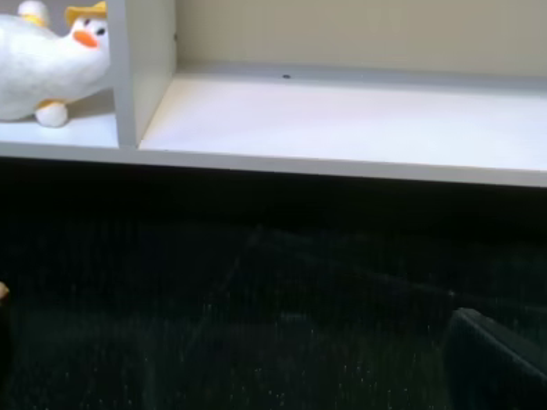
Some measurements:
In the gripper's forward direction, the gap from the tips to the white duck measures twenty-three centimetres.
The off-center distance of the white duck from the gripper centerline is fourteen centimetres left.
